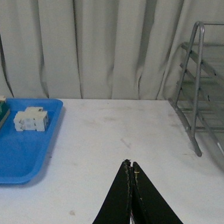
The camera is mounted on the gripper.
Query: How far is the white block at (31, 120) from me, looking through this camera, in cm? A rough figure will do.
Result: 57cm
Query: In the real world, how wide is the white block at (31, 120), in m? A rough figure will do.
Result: 0.08m
